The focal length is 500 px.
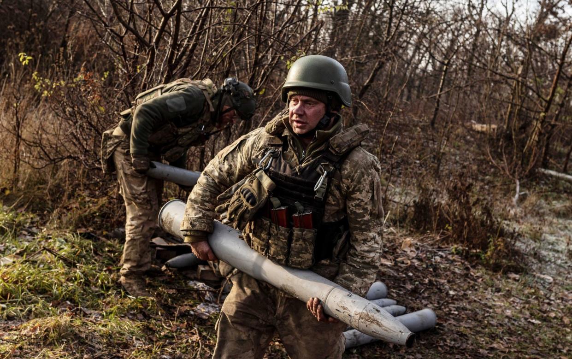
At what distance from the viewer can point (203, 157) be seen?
19.5 ft

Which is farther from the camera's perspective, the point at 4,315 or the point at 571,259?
the point at 571,259

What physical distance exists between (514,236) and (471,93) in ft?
24.9

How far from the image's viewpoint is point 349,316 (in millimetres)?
2281

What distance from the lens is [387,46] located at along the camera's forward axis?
25.5ft

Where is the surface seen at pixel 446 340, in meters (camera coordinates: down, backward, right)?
(1.54, -4.79, 1.53)

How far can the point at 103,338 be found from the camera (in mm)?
3574

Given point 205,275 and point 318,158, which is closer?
point 318,158

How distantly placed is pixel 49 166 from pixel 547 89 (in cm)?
1181

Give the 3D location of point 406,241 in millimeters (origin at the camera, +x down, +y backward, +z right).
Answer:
(862, -6941, 1673)

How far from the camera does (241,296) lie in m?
2.81

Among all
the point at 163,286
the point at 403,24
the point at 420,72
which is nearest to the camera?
the point at 163,286

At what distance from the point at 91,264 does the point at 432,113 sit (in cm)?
1221

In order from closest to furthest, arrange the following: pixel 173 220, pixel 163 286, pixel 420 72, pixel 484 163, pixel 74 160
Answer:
pixel 173 220, pixel 163 286, pixel 74 160, pixel 484 163, pixel 420 72

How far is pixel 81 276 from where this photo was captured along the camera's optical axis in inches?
170

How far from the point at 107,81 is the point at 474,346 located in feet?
18.0

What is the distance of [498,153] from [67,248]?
1096cm

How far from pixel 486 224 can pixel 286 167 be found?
18.0 ft

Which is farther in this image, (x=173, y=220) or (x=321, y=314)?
(x=173, y=220)

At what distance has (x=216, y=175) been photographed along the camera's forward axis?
282 centimetres

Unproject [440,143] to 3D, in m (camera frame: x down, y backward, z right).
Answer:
(-0.75, -10.29, 3.18)

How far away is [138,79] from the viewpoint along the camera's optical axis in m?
5.37

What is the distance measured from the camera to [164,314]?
425cm
